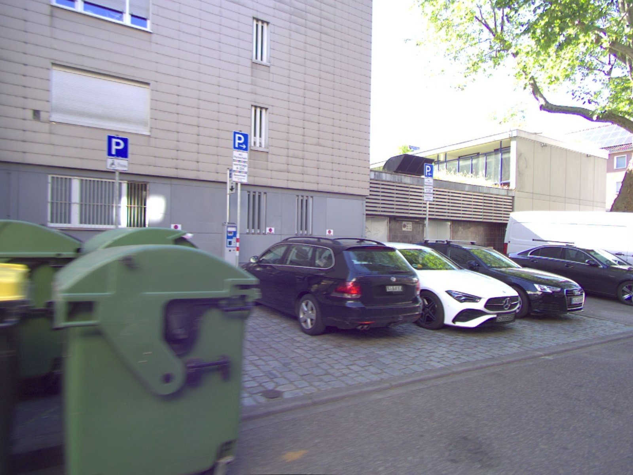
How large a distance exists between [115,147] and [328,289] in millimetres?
5234

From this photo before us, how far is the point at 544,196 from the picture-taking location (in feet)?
74.7

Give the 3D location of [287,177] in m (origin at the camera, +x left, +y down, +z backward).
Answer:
(1.02, -2.00, -13.47)

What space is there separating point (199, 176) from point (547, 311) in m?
9.75

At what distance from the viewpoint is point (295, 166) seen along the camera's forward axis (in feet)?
44.8

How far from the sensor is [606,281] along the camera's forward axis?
11205mm

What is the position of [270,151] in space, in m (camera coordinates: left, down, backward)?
(1.55, -2.79, -13.07)

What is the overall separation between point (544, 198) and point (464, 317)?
19551mm

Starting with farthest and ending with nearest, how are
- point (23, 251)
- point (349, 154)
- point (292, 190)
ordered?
point (349, 154) → point (292, 190) → point (23, 251)

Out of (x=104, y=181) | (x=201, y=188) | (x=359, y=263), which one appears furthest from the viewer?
(x=201, y=188)

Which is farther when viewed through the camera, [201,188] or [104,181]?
[201,188]

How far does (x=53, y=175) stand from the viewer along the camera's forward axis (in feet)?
32.2

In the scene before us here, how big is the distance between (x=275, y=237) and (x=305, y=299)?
24.1ft

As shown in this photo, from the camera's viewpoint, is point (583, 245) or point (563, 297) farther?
point (583, 245)

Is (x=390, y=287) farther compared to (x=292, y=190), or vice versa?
(x=292, y=190)

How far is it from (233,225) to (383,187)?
23.7ft

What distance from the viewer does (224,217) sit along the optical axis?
11.6 meters

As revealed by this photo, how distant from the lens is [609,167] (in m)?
47.7

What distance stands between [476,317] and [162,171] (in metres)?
9.01

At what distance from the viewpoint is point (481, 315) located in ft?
21.5

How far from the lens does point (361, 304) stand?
5586mm

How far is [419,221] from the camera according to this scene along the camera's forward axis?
18.6 m

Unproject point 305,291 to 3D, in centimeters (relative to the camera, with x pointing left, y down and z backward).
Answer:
(19, 85, -643)
